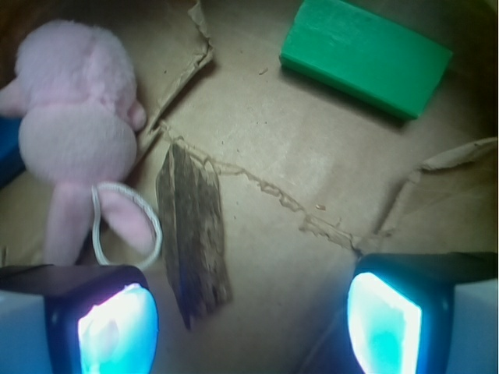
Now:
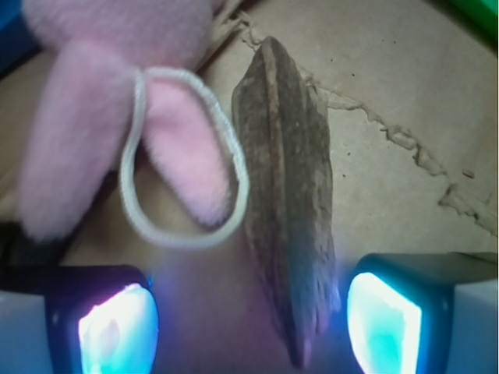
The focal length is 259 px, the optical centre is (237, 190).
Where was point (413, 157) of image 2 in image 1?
[279, 200]
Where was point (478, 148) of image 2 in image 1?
[329, 188]
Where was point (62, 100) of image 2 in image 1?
[58, 212]
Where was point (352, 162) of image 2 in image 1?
[239, 208]
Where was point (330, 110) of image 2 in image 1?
[222, 176]
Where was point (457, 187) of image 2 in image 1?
[311, 217]
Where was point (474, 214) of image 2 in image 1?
[325, 234]
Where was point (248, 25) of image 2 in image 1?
[166, 129]
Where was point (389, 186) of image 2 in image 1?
[263, 222]
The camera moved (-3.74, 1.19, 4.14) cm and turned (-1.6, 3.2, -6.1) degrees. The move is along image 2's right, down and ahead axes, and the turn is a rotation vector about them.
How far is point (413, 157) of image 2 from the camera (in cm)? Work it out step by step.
Match in image 1: (279, 200)
Lens distortion: too large to triangulate
Estimated depth ≈ 6.8 cm
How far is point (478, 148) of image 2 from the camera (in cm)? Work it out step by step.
Match in image 1: (329, 188)
Lens distortion: too large to triangulate
Estimated depth ≈ 6.8 cm
